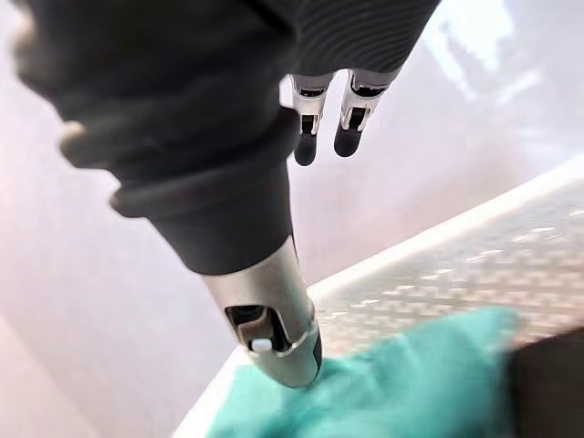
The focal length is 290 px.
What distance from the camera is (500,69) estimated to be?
1.209ft

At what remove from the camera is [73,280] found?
1.898 ft

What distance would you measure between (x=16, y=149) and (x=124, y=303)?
1.149 feet

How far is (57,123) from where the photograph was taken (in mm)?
513

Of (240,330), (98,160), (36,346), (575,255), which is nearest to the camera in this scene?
(98,160)

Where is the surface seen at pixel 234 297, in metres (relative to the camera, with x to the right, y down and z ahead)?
(-0.011, 0.017, 0.076)

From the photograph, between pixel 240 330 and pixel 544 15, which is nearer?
pixel 240 330

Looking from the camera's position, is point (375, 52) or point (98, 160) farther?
point (375, 52)

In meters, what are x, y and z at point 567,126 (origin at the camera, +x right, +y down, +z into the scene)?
(0.369, -0.134, 0.360)

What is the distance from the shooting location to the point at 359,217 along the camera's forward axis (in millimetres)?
463

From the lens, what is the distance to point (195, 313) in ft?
1.757

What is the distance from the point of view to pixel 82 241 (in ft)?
1.818

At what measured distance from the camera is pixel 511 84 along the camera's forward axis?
368 mm

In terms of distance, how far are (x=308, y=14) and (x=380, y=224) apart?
410 mm

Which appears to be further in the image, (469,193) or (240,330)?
(469,193)

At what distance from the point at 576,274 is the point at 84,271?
69.7cm

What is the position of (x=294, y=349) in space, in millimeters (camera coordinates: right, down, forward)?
(6, 39, 94)

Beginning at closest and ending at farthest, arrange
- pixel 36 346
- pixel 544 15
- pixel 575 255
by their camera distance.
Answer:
pixel 575 255, pixel 544 15, pixel 36 346

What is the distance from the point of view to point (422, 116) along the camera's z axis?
40.6cm

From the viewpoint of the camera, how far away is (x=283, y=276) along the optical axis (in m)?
0.079

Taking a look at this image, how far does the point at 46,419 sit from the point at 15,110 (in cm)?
65.4

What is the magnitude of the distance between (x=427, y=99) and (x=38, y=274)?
30.55 inches

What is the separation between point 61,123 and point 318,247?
50.0 cm
